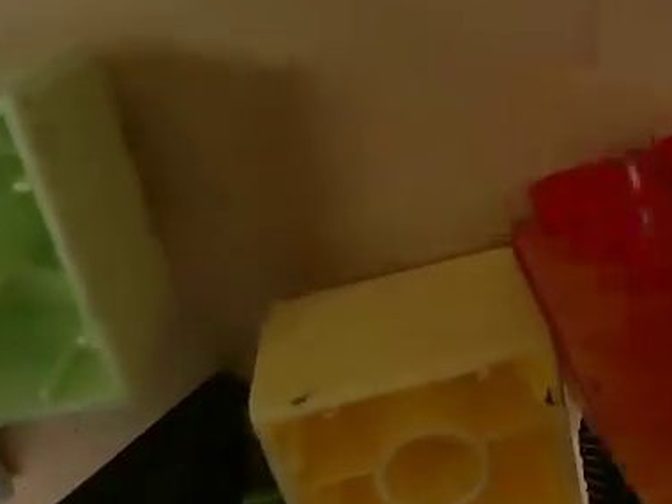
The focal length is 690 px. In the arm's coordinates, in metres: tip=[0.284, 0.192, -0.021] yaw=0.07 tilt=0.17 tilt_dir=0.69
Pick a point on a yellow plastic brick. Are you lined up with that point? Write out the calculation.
Yellow plastic brick: pixel (427, 437)
Where the gripper would land: (418, 409)
Error right in the picture ≈ -0.001 m
Error up in the picture ≈ 0.007 m, after correcting for the viewing angle (in raw pixels, the point is below the landing spot)
Picture right, in the arm's axes = (cos(yaw), sin(yaw)) = (cos(0.07), sin(0.07)) = (0.998, 0.070)
Picture up, in the arm's axes = (-sin(yaw), cos(yaw)) = (-0.070, 0.998)
Move = error right × picture right + error up × picture up = -0.001 × (0.998, 0.070) + 0.007 × (-0.070, 0.998) = (-0.001, 0.007) m
Target = tip + move = (0.284, 0.192) + (-0.001, 0.007) = (0.283, 0.199) m
Distance to move = √((-0.001)² + 0.007²) = 0.007 m
Lined up (within 0.02 m)? 0.007 < 0.02, so yes
